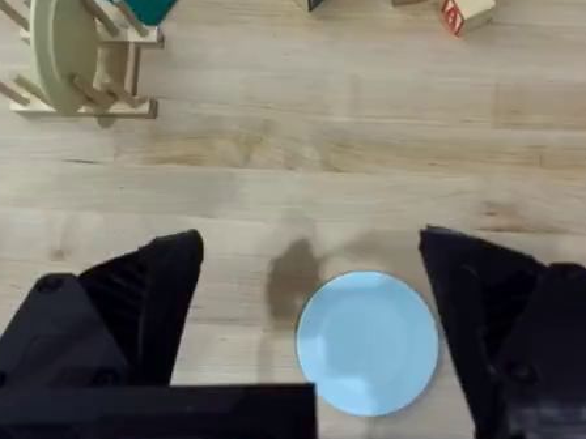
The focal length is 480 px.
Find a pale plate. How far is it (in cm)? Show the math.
Position in the image: (370, 341)
Edge pixels: (368, 272), (368, 416)
Size in the image = 416 - 272 = 144 px
Physical size ≈ 11.4 cm
Depth = focal length * physical size / size in the image = 480 * 11.4 / 144 = 38.0 cm
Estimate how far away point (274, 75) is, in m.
0.43
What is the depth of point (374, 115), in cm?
42.5
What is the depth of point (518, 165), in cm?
41.4
